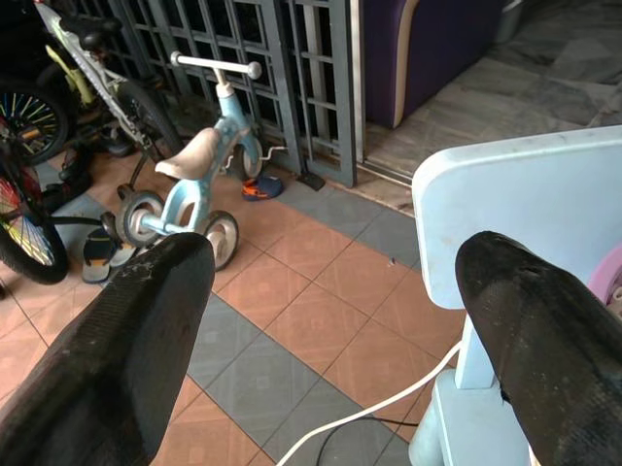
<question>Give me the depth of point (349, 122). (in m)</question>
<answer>1.090</answer>
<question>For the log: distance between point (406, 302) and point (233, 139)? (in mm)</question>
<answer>685</answer>
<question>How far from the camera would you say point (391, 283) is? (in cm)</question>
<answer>100.9</answer>
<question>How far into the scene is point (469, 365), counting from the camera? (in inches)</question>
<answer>18.8</answer>
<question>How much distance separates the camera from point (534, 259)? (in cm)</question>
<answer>7.9</answer>
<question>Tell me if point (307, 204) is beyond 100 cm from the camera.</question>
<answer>yes</answer>
